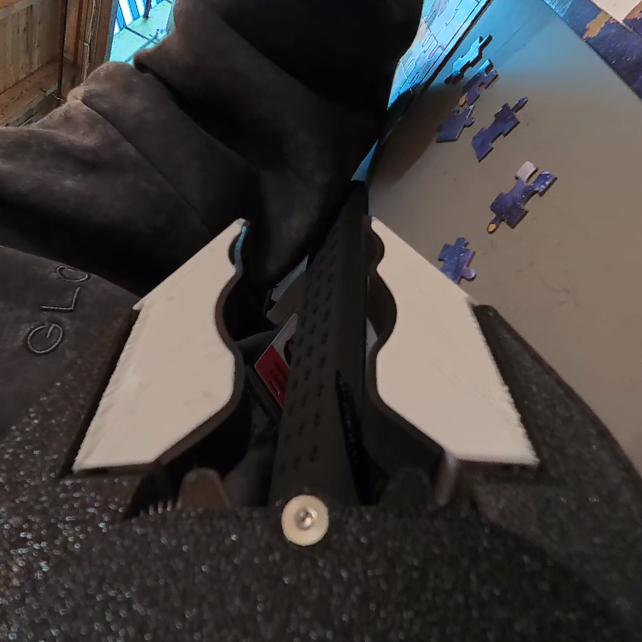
1. If you measured straight from point (296, 50) to point (253, 271) with a ruler, what would you get, in centimetres? No need to be exact. Number only.
20
2. If you measured straight from point (461, 371) to point (128, 419) with a ruler, what would you get, in centimetres? No need to be exact. Number only.
6
3. If you measured straight from point (113, 75) to point (39, 362) with a ruler, what would you get, in centimetres? No need to be exact. Number only.
25
4. Could you estimate how far point (39, 362) is from the camera, in centimetres? No need to be exact. Number only.
25
